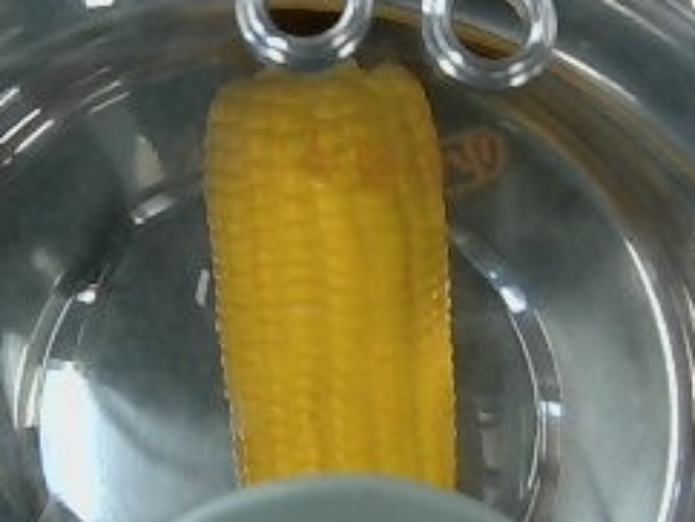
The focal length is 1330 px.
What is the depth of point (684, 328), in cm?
29.7
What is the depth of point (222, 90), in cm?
27.3
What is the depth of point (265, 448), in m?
0.279
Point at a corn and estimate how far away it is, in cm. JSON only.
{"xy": [323, 164], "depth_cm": 26.7}
